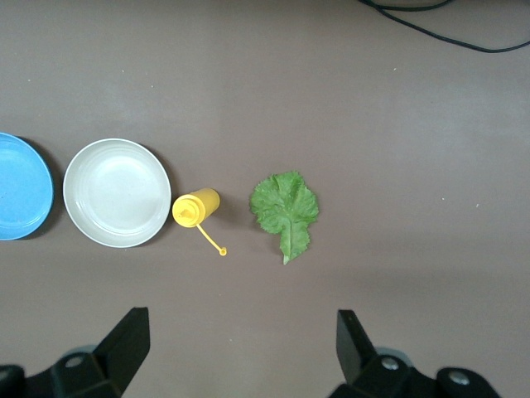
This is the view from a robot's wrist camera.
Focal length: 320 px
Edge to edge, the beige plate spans 196 mm.
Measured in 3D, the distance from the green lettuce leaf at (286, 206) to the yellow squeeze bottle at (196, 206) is 187 mm.
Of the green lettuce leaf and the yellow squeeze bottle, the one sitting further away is the green lettuce leaf.
